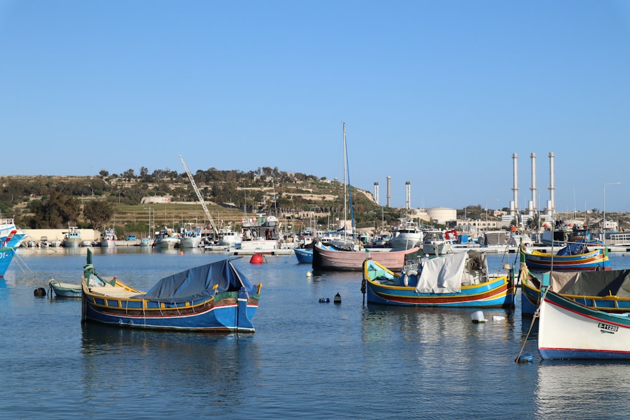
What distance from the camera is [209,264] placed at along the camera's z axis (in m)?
32.2

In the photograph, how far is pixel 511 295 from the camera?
39.4 m

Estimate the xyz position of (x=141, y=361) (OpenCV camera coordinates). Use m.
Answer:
(-6.18, 5.38, 26.53)

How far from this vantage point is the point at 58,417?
19656mm

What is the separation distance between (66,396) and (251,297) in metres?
10.6

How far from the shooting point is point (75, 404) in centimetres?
2089

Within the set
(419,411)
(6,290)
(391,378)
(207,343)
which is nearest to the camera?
(419,411)

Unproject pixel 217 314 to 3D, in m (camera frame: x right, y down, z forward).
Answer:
(-4.06, 4.34, 30.91)

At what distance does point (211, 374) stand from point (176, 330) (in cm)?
808

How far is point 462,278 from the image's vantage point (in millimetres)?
39844

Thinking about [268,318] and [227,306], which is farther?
[268,318]

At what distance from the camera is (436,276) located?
39.8 meters

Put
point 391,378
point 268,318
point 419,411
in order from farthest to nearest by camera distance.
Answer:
point 268,318 > point 391,378 > point 419,411

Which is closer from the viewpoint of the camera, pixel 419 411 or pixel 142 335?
pixel 419 411

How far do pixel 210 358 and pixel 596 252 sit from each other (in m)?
45.1

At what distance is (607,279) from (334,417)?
17.7m

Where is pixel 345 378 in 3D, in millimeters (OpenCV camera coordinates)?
(967, 5343, 23594)

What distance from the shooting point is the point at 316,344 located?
1172 inches

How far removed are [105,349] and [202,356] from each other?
4620mm

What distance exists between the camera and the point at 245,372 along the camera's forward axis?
24.6m

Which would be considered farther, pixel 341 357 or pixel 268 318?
pixel 268 318

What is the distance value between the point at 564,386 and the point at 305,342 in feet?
37.3

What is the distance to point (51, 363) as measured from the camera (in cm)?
2648
